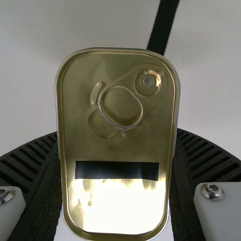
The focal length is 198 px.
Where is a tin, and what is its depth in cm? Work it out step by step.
Pixel: (117, 145)
Endpoints: (58, 144), (174, 144)
Apparent size = 174 − 58 = 116 px
Physical size ≈ 5.3 cm
Distance from the camera = focal length × physical size ÷ apparent size = 198 × 5.3 ÷ 116 = 9.0 cm
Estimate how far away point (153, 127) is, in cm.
8.8
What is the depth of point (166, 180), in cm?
9.2
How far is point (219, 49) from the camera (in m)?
0.210
